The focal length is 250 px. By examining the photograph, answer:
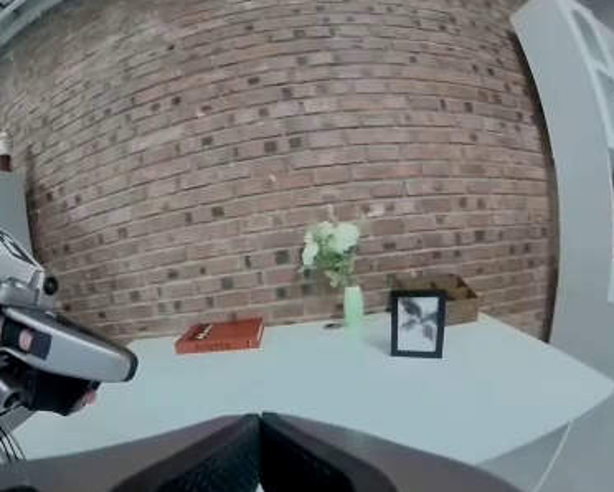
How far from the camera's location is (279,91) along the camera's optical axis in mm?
782

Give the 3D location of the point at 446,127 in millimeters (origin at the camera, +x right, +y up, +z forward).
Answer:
(493, 425, 834)

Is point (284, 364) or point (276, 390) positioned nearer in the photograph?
point (276, 390)

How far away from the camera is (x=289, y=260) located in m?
0.80

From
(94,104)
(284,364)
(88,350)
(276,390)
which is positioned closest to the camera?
(88,350)

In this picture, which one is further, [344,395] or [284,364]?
[284,364]

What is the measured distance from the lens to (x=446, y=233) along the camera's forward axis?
84.5cm

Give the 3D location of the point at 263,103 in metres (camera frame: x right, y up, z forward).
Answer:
(-0.129, 0.470, 0.779)

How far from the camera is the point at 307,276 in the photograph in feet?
2.65

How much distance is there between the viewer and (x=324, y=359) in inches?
21.44

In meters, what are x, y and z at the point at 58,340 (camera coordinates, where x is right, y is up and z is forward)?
(-0.164, -0.056, 0.108)

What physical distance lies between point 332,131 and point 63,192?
3.364ft

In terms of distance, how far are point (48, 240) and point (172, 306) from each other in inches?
25.18

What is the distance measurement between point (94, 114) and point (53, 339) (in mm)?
1048

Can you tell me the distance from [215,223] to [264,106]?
16.32 inches

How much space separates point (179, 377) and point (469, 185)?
109.4 cm

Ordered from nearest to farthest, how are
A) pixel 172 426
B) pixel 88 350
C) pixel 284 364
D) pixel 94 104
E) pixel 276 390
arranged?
pixel 88 350
pixel 172 426
pixel 276 390
pixel 284 364
pixel 94 104

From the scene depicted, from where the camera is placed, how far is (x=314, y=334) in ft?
2.31

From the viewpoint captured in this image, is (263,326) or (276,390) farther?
(263,326)

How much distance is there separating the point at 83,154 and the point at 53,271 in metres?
0.50

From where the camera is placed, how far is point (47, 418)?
0.28 metres

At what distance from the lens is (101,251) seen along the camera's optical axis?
0.74m

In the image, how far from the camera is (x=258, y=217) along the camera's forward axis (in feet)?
2.59
